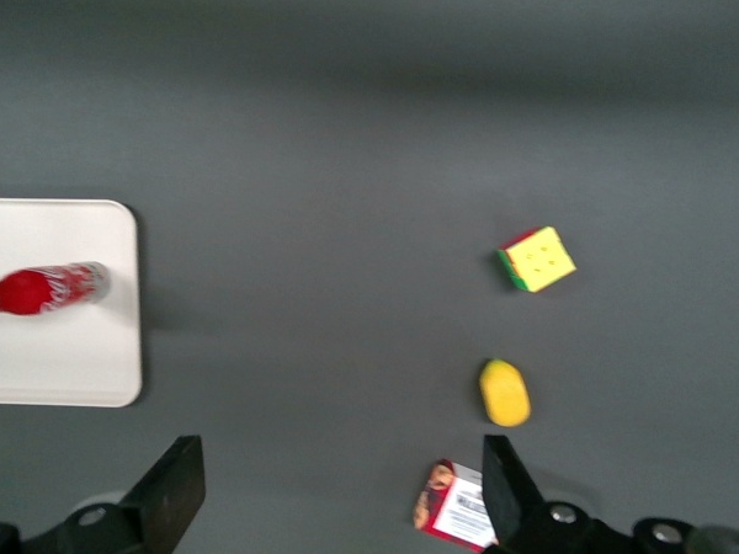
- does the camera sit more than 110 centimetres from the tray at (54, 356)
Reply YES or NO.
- NO
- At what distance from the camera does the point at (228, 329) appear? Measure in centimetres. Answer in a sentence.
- Its depth is about 60.1 centimetres.
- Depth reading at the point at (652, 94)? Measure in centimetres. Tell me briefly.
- Maybe 56.9 centimetres.
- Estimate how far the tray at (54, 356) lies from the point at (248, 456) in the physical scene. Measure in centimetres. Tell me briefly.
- roughly 28.0 centimetres
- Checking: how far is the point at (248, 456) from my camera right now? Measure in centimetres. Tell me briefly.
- About 61.5 centimetres.
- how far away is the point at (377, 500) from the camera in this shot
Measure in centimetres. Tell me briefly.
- Maybe 61.8 centimetres.
